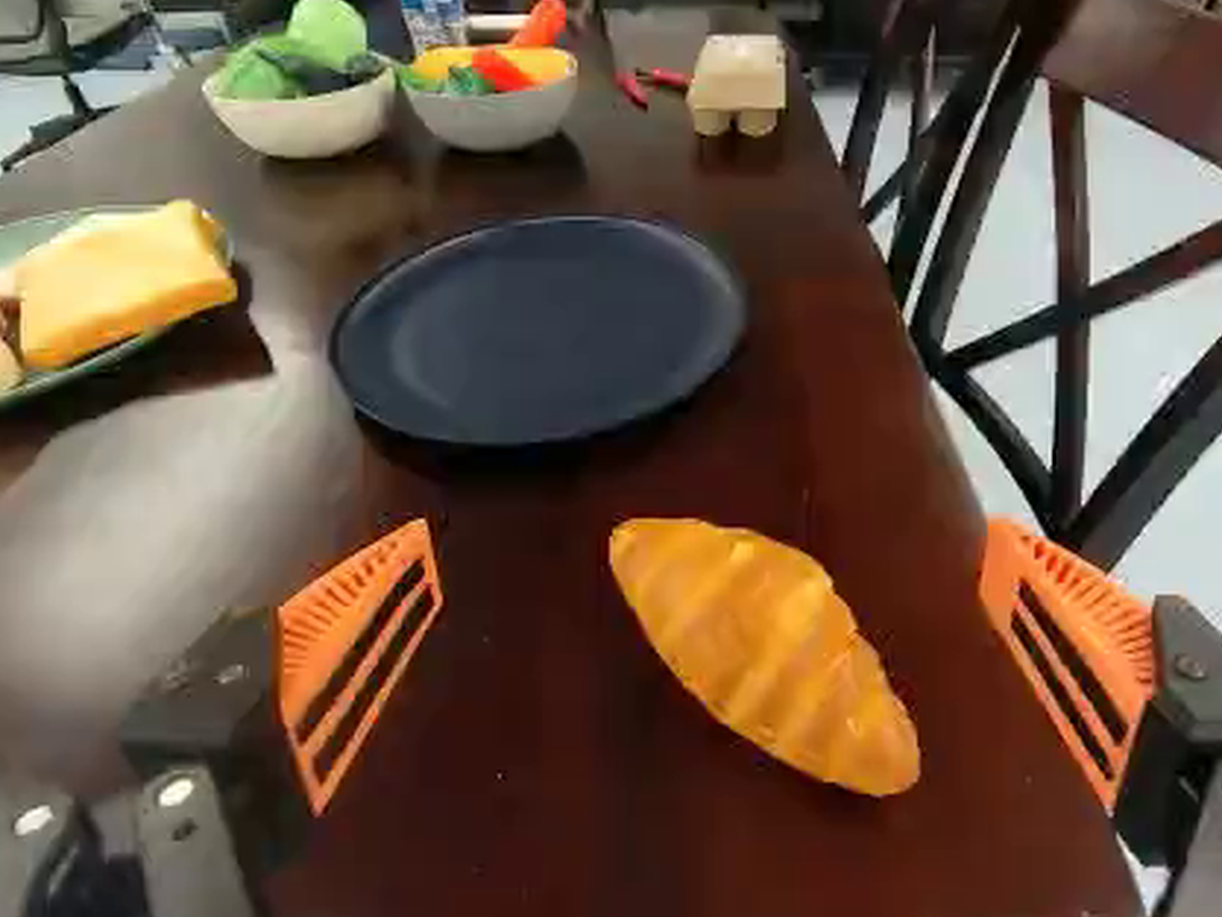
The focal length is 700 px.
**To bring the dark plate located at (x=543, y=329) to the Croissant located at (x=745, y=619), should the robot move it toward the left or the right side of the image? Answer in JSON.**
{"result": "right"}

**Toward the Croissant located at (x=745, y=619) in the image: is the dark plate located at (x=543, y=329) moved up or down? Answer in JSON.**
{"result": "down"}

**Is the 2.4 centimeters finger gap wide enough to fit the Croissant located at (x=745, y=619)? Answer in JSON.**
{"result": false}

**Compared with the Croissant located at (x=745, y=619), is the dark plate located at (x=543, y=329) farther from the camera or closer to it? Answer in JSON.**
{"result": "farther"}

